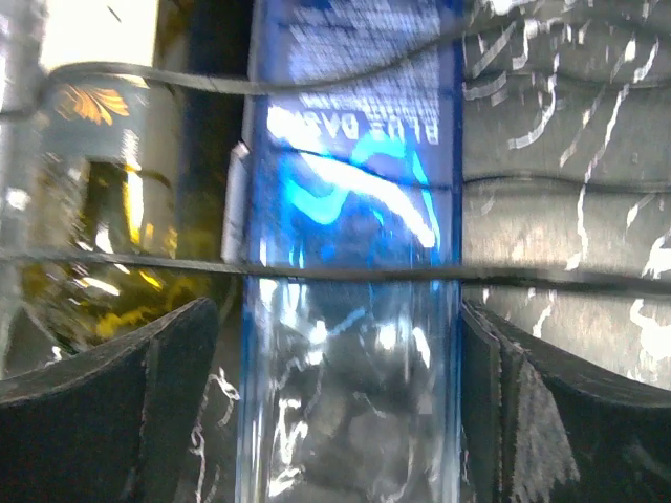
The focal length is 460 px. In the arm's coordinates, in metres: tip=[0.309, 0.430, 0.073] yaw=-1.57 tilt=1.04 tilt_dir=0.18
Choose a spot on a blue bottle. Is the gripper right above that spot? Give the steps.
Blue bottle: pixel (348, 413)
Spot straight below the gripper: (333, 309)
Gap right in the image ≈ 0.012 m
Gap up in the image ≈ -0.029 m
Image right, in the arm's axes = (cos(yaw), sin(yaw)) = (cos(-1.57), sin(-1.57)) = (0.001, -1.000)
Image up, in the arm's axes = (-sin(yaw), cos(yaw)) = (1.000, 0.001)
Move = gap right × image right + gap up × image up = 0.012 × (0.001, -1.000) + (-0.029) × (1.000, 0.001) = (-0.029, -0.012) m
Target = tip + move = (0.309, 0.430) + (-0.029, -0.012) = (0.280, 0.418) m
Distance to move = √((-0.029)² + (-0.012)²) = 0.031 m
Lined up (within 0.02 m)? 0.031 ≥ 0.02, so no
